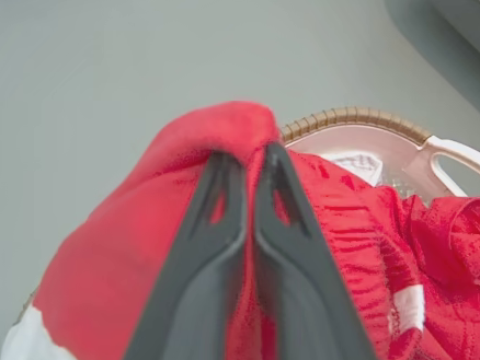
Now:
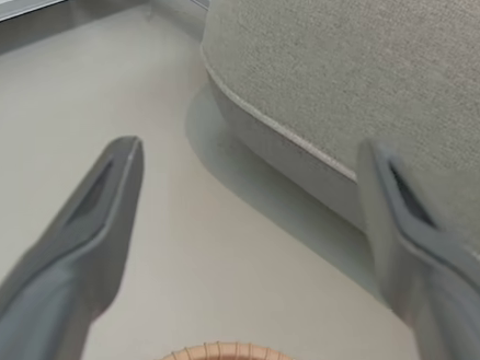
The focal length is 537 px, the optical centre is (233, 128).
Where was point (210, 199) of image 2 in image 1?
[392, 49]
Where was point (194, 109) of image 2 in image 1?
out of view
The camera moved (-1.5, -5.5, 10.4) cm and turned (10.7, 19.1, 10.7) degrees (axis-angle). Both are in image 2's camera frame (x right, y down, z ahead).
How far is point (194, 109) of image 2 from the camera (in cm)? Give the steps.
In image 1: out of view, so can't triangulate
Depth ≈ 61.1 cm
